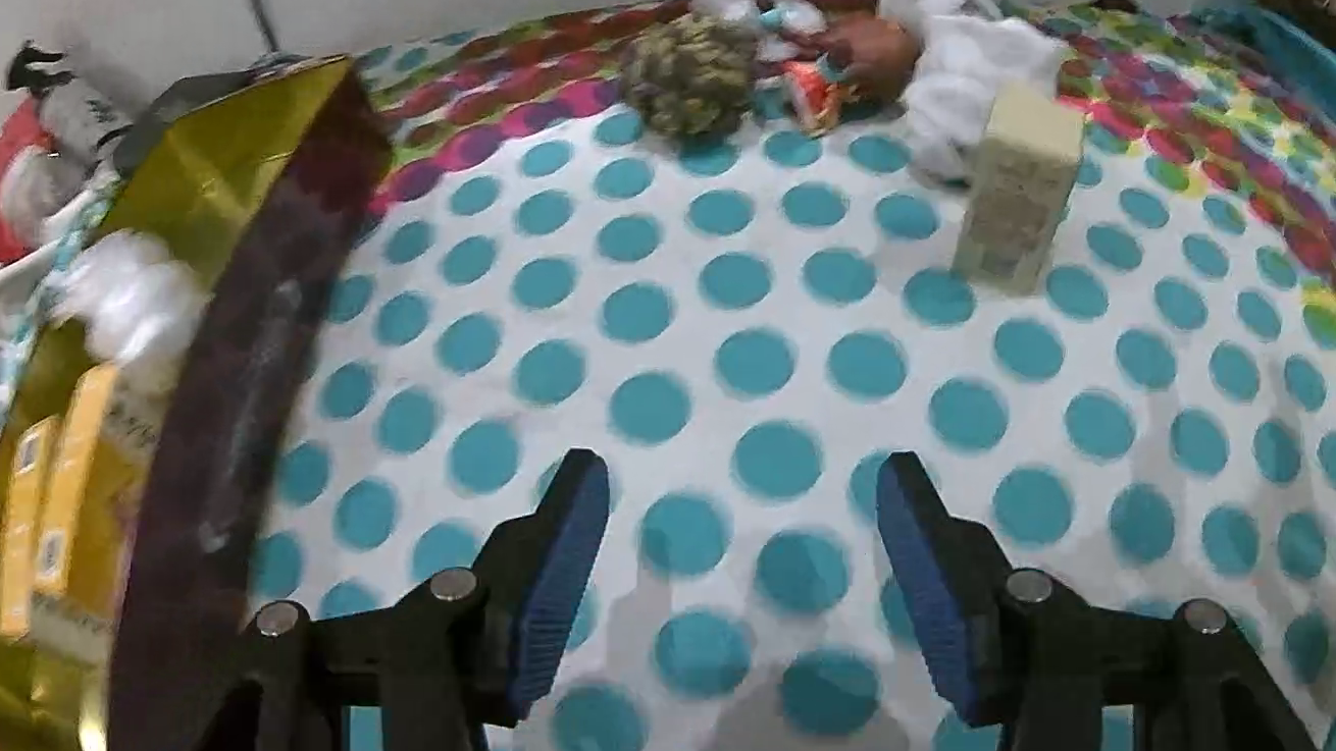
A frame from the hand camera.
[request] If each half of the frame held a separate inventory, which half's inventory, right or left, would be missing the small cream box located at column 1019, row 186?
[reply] left
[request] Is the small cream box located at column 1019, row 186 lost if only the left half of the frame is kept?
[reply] yes
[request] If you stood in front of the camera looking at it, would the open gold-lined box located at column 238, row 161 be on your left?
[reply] no
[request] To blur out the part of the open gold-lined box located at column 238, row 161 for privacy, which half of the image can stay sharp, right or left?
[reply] right
